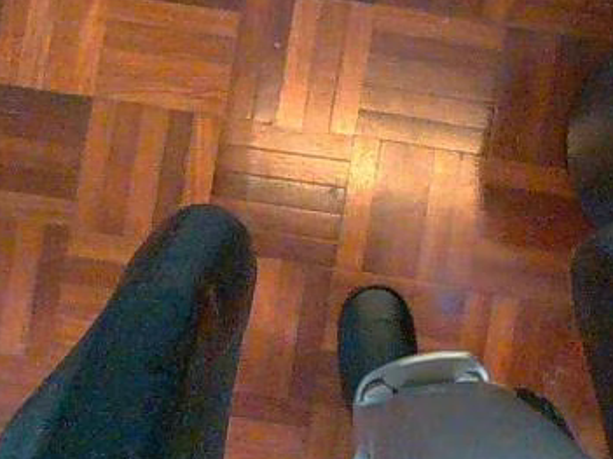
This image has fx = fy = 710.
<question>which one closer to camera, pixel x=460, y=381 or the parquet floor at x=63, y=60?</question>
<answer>pixel x=460, y=381</answer>
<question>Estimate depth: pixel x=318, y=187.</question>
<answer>65.4 centimeters</answer>
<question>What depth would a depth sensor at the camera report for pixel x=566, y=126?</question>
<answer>63.2 centimeters</answer>
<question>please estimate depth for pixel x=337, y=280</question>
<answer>65.3 centimeters</answer>
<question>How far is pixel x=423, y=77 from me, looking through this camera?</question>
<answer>64.8 centimeters</answer>
